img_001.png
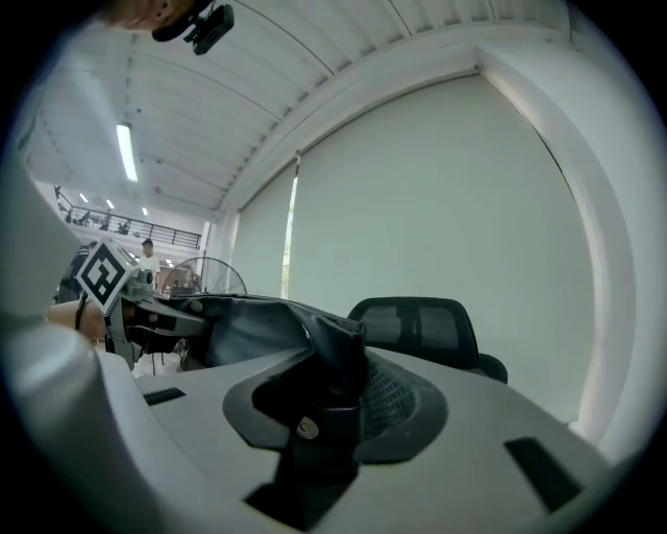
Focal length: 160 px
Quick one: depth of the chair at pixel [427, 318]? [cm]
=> 39.1
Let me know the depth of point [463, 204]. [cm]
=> 56.6
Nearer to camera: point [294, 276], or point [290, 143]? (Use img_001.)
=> point [294, 276]
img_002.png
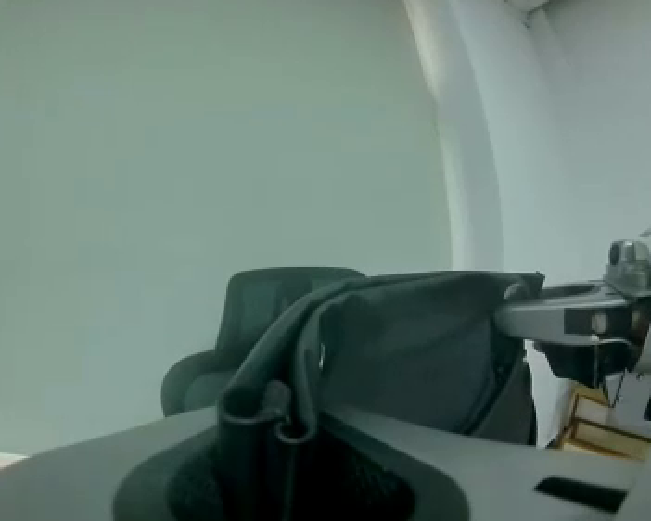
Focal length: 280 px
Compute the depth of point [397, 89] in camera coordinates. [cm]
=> 108.8
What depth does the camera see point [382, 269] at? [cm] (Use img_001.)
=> 78.3
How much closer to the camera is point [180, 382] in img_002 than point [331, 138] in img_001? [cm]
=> 82.5
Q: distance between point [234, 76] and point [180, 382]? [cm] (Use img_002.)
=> 88.7
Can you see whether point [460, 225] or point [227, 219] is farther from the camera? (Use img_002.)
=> point [460, 225]
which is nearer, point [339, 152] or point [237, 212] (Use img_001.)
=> point [339, 152]
